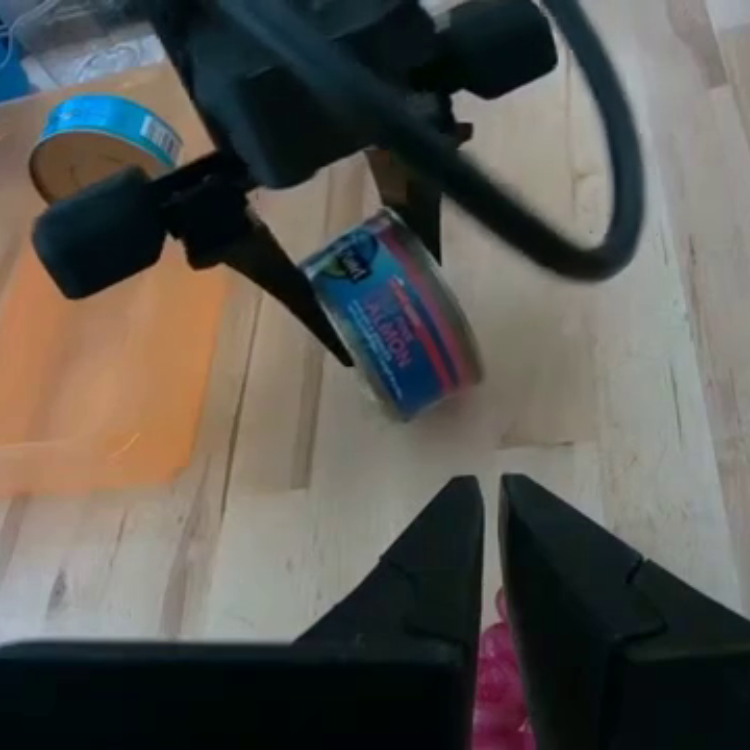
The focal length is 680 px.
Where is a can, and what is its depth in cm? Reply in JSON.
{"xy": [384, 292], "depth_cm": 25.0}
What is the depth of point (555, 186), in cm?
36.2
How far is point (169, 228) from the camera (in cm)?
22.5
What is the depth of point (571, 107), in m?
0.387
